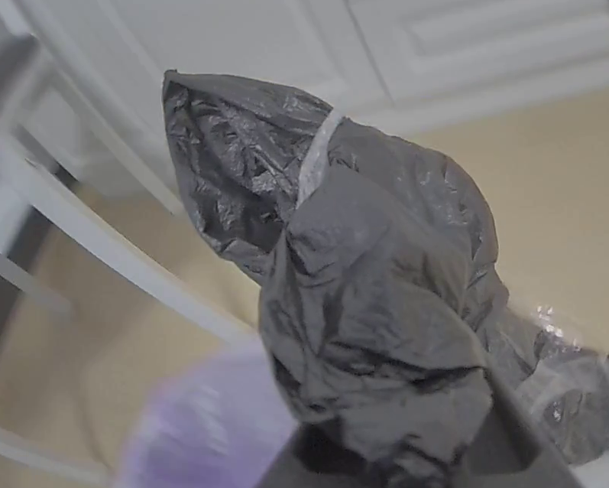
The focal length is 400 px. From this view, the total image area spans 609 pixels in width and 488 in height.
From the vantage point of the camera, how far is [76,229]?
0.364 metres

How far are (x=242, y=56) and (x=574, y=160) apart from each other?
509 millimetres

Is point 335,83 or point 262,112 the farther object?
point 335,83

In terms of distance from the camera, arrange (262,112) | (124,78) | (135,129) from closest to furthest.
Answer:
(262,112), (124,78), (135,129)

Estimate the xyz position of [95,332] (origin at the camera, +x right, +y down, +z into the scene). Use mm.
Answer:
(-403, 184, 776)

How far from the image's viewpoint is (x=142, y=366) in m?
0.669

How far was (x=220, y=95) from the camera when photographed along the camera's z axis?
3.25 inches

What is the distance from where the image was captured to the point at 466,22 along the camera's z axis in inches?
16.78

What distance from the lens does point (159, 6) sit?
1.637ft

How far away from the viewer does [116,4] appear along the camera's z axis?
0.508m

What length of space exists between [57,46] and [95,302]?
1.604 feet

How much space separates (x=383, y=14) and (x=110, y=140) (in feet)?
1.694

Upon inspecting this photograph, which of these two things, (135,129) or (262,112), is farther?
(135,129)

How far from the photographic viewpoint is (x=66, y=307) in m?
0.829

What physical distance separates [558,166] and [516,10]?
227 mm

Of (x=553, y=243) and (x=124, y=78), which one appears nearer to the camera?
(x=553, y=243)

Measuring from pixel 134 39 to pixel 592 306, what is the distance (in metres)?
0.722

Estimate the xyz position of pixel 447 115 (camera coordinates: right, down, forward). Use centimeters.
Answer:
(22.9, -20.2, 59.0)

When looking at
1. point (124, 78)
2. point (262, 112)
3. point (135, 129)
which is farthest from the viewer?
point (135, 129)

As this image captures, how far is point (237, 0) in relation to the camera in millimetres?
469

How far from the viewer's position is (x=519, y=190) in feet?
1.598

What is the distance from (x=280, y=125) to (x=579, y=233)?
18.68 inches

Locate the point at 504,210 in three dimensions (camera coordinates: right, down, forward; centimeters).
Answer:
(26.4, -3.4, 48.9)
